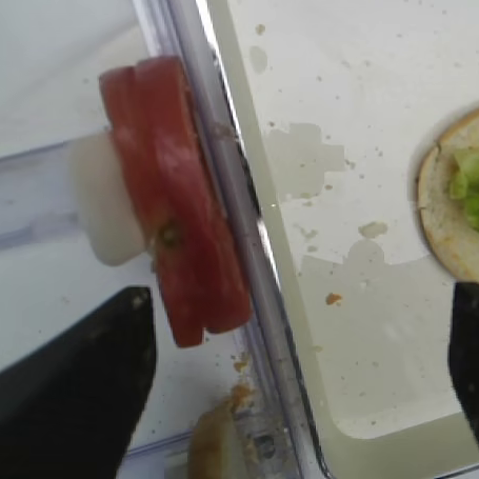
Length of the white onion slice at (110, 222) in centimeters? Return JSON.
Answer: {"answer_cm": 4}
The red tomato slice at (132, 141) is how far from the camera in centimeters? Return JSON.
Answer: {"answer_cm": 14}
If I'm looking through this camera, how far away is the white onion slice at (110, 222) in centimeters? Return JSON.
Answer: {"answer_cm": 15}
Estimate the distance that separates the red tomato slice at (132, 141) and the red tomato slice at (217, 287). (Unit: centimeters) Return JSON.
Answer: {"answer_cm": 5}
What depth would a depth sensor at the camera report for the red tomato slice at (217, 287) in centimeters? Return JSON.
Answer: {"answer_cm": 16}
